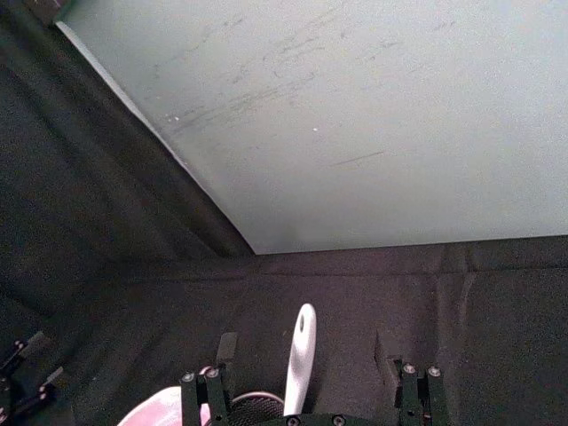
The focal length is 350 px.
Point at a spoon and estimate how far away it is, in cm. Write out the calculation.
Position in the image: (301, 359)
Endpoints: (288, 358), (312, 362)
Span in the image = √((312 - 288)² + (362 - 358)²) = 24 px
Real span ≈ 1.3 cm
Depth = focal length · real span / span in the image = 350 · 1.3 / 24 = 19.0 cm
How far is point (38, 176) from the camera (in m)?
0.800
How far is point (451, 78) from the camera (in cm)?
54.6
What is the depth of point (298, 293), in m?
0.431
